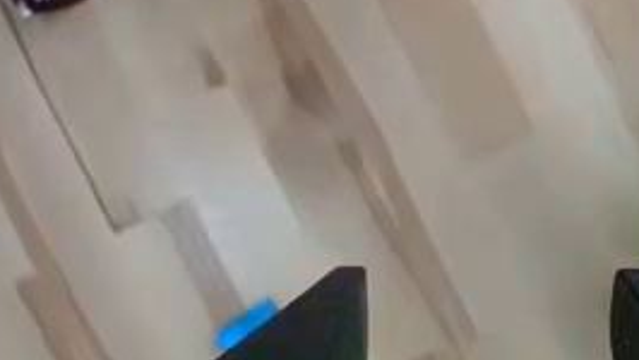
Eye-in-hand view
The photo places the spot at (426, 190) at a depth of 0.40 m.
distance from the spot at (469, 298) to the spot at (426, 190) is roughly 0.06 m
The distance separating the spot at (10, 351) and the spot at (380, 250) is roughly 0.20 m.
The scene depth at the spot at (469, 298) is 0.40 m.
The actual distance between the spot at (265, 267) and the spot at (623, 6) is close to 0.23 m.
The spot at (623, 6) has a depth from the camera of 0.39 m.
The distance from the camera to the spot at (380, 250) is 0.40 m.
